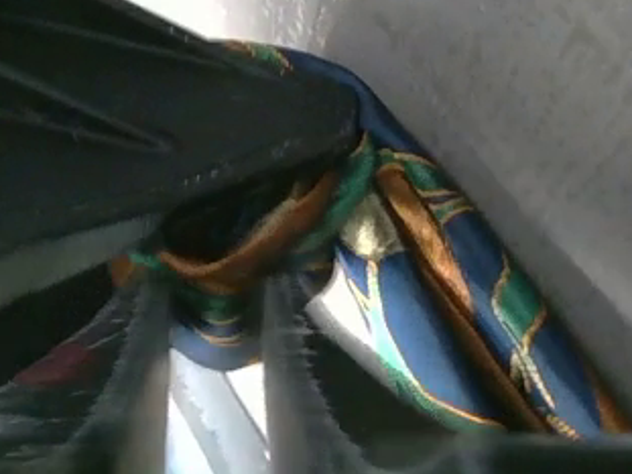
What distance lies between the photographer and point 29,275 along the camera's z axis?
0.377 ft

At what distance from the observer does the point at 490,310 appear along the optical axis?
133 mm

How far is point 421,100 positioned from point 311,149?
0.02m

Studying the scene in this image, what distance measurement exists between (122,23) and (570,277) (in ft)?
0.27

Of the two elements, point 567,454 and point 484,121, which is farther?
point 484,121

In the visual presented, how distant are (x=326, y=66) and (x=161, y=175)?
0.04 metres

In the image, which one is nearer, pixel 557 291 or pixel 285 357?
pixel 285 357

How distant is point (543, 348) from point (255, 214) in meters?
0.05

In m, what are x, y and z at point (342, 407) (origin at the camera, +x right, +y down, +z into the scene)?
(0.002, 0.017, 0.083)

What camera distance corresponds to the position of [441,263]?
0.14 m

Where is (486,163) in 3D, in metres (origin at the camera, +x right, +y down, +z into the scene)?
(0.026, -0.012, 0.125)

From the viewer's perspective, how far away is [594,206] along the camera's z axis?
110 millimetres

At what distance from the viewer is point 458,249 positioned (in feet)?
0.44

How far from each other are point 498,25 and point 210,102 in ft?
0.16

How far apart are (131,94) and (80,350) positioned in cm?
5.0

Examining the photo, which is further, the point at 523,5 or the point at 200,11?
the point at 200,11

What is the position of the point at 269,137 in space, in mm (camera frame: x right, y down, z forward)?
(-8, -17, 132)

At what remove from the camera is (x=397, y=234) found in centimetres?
14.7

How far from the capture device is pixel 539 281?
12.7 centimetres

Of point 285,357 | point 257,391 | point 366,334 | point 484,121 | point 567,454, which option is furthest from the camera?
point 257,391

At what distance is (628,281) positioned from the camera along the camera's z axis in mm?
111

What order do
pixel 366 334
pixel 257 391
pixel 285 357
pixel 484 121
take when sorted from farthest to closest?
pixel 257 391
pixel 366 334
pixel 484 121
pixel 285 357

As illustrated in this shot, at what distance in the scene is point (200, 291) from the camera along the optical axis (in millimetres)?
135
